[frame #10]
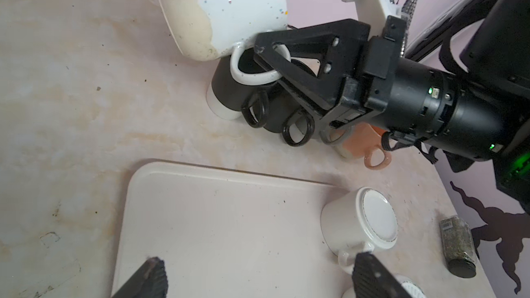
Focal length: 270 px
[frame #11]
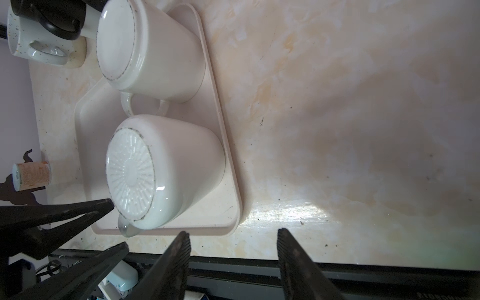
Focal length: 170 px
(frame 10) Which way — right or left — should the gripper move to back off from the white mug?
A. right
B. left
B
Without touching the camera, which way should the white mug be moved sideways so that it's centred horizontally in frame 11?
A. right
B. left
A
